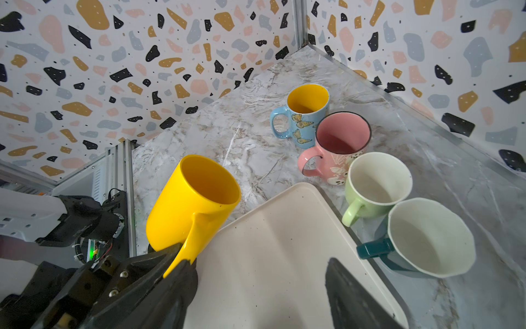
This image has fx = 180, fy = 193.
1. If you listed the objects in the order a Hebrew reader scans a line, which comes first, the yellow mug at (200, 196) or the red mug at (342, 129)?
the red mug
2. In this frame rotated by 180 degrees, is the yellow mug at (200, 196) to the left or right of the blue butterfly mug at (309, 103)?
right
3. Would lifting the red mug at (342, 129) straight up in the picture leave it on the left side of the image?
no
